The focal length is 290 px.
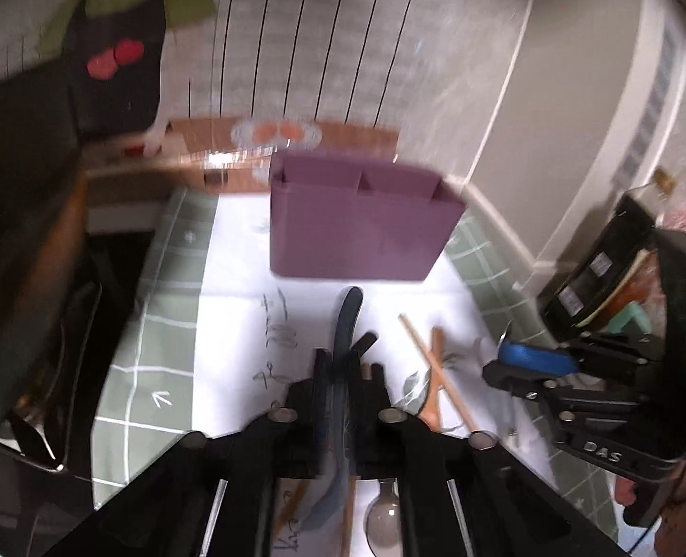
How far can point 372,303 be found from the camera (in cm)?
29.8

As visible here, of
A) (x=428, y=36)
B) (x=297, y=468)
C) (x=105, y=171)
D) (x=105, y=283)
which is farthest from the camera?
(x=105, y=171)

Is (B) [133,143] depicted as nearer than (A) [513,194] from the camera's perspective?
Yes

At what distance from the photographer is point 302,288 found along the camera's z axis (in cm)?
29.2

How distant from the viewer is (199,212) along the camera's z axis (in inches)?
13.14

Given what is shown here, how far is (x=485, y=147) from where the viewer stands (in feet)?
1.308

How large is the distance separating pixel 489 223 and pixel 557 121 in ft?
0.618

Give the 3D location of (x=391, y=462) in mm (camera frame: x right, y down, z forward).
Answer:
(13, 48, 65)

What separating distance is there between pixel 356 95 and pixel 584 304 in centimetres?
38.7

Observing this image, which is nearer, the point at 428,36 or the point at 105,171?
the point at 428,36

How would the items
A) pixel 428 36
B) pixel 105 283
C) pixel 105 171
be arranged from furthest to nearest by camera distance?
pixel 105 171
pixel 428 36
pixel 105 283

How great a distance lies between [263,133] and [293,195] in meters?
0.174

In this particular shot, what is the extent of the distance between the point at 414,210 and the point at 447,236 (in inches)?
2.21

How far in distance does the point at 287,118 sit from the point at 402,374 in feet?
1.063

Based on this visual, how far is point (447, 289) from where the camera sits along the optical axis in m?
0.337

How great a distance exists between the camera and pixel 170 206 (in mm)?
315

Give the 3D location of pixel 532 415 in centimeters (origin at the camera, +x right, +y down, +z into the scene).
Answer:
(19.5, 14.0, 23.1)

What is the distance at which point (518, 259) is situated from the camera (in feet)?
1.122

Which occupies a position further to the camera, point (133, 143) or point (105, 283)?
point (133, 143)

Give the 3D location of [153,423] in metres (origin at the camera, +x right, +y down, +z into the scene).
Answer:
(-0.134, 0.103, 0.157)

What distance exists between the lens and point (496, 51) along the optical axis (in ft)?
0.924

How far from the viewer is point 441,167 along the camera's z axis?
42.9 centimetres

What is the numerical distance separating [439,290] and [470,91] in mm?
294
